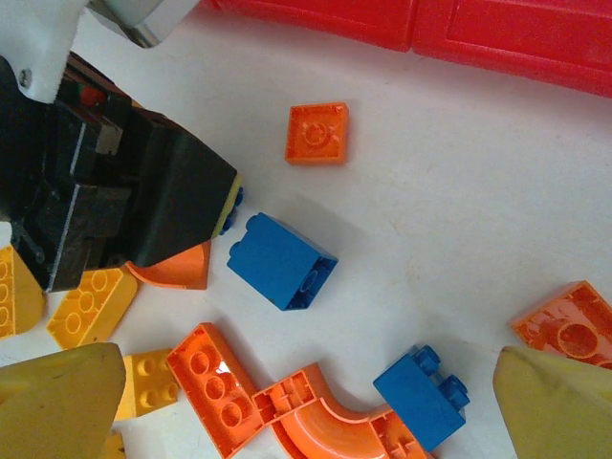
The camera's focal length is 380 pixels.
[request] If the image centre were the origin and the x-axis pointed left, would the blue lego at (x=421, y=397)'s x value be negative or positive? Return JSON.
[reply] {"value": "negative"}
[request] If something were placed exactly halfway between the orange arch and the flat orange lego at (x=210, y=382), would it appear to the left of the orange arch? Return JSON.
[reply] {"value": "yes"}
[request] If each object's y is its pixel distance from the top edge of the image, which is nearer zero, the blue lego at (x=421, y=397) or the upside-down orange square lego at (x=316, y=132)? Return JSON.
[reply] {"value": "the upside-down orange square lego"}
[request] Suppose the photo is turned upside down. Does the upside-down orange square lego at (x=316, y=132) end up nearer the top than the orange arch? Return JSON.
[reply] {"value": "no"}
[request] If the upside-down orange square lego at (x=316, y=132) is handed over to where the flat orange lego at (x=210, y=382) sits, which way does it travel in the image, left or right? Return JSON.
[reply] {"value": "left"}
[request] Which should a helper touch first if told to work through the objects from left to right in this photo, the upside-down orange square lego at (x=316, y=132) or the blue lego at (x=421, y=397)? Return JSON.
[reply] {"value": "the upside-down orange square lego"}
